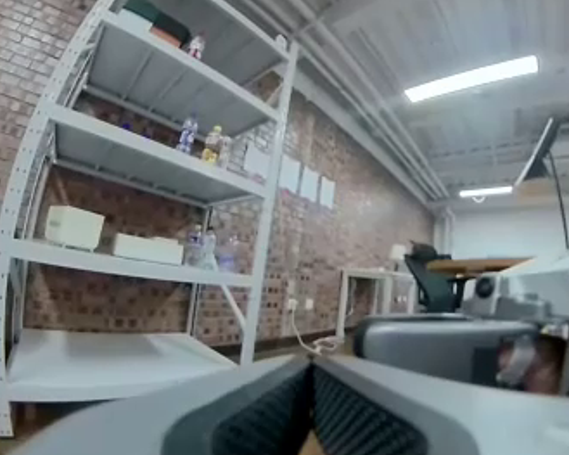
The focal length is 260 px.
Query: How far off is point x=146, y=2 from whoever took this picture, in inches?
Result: 31.0 inches
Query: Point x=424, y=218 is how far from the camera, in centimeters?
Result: 464.0 centimeters
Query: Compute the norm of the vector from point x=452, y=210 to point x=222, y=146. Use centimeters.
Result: 519.4 centimeters
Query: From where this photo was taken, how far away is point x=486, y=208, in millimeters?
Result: 4310 millimeters
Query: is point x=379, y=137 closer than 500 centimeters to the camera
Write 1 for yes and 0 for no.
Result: 1
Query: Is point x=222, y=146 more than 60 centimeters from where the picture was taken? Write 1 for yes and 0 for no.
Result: 1
